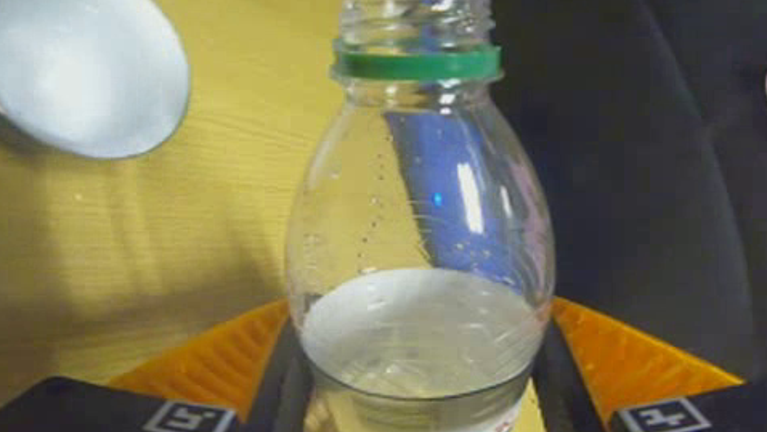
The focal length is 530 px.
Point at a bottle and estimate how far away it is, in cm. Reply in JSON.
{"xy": [422, 233], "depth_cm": 9.8}
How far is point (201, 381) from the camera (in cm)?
9.3
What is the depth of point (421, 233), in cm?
9.8
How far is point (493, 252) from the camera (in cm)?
10.0
